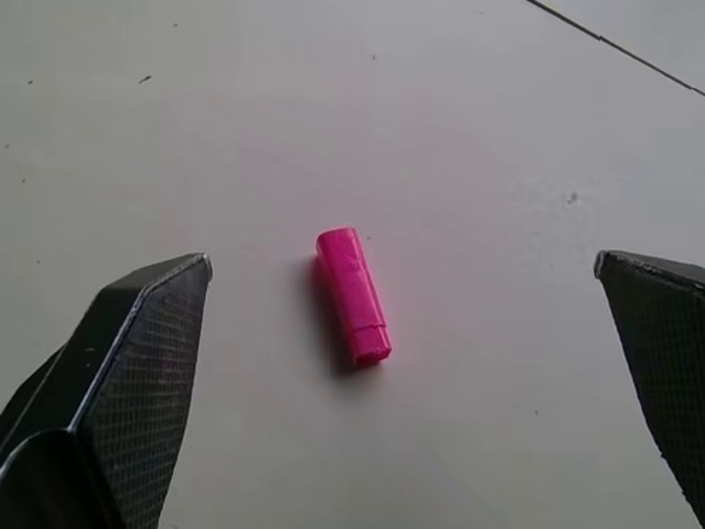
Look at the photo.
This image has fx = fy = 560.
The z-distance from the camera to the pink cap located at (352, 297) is 14.1 centimeters.
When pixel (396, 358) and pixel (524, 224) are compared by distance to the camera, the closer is pixel (396, 358).
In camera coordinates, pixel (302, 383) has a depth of 13.7 centimeters.
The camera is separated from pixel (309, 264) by 15.3 centimeters.
